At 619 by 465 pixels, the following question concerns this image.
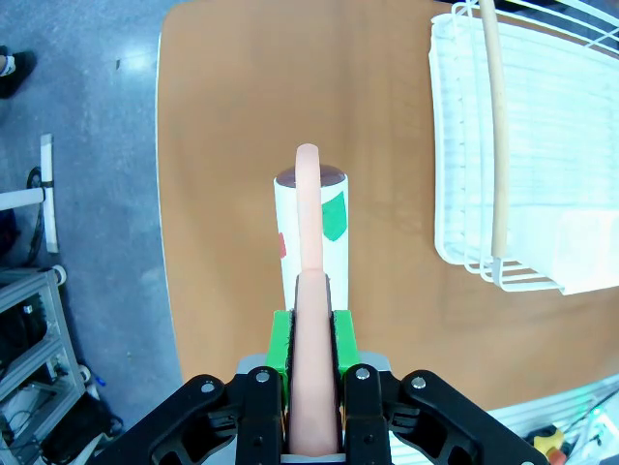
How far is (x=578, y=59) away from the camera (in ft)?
1.191

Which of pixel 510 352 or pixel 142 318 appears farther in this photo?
pixel 142 318

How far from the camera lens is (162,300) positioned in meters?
1.244

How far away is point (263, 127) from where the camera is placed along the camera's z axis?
0.388m

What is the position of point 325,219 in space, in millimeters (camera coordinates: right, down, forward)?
(8, -9, 163)

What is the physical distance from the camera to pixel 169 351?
1286mm

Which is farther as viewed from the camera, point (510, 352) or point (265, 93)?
point (510, 352)

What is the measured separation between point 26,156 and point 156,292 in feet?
2.778

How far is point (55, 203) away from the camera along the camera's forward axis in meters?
1.166

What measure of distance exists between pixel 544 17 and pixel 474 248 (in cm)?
36.6

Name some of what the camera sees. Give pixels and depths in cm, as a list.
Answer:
- roller (311, 218): 14.8 cm
- table (221, 115): 38.4 cm

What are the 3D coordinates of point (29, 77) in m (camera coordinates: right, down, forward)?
(-1.220, -0.702, 1.055)

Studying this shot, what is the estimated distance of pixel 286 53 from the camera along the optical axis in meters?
0.371

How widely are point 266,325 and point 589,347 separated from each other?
55.3cm

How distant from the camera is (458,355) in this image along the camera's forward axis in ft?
1.457

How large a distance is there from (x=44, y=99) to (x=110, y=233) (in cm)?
67.3

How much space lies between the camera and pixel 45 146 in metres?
1.117

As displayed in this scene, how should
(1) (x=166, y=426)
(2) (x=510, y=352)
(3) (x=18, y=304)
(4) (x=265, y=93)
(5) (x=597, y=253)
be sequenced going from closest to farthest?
(1) (x=166, y=426) < (5) (x=597, y=253) < (4) (x=265, y=93) < (2) (x=510, y=352) < (3) (x=18, y=304)
